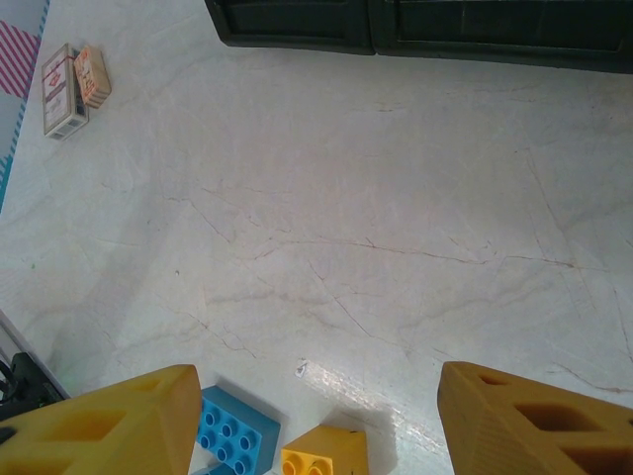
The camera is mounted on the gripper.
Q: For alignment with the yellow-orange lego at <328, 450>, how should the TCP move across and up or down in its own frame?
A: Right by 7 mm, then down by 112 mm.
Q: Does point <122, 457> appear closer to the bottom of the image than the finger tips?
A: Yes.
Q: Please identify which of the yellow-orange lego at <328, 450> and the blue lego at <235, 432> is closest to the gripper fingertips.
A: The yellow-orange lego.
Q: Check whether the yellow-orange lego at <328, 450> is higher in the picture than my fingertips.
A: No.
